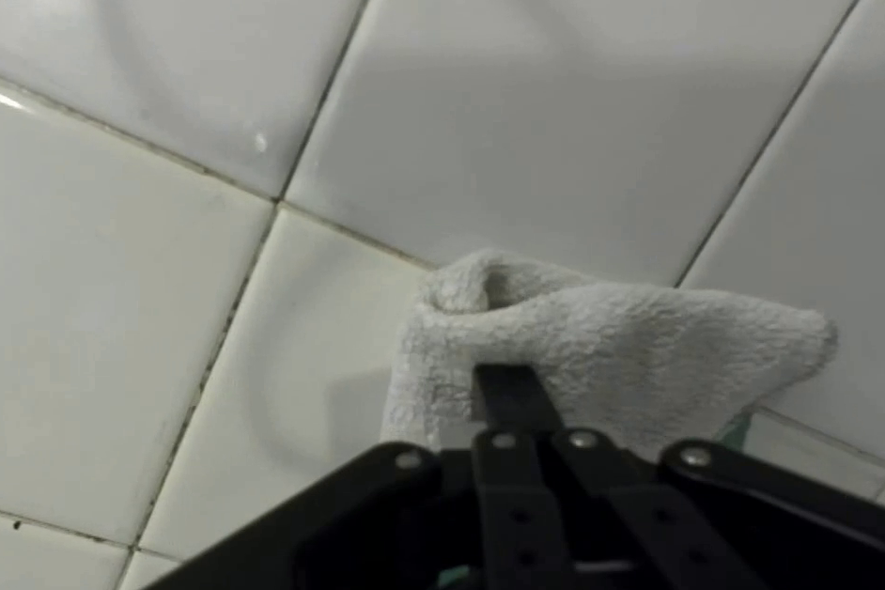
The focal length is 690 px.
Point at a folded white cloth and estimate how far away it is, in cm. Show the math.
Pixel: (626, 350)
Edges: (398, 341), (772, 396)
Apparent size = √((772 - 398)² + (396 - 341)²) = 378 px
Physical size ≈ 10.1 cm
Distance from the camera = focal length × physical size / apparent size = 690 × 10.1 / 378 = 18.4 cm
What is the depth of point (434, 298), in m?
0.175
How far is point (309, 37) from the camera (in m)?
0.158
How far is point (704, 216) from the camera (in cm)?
18.8
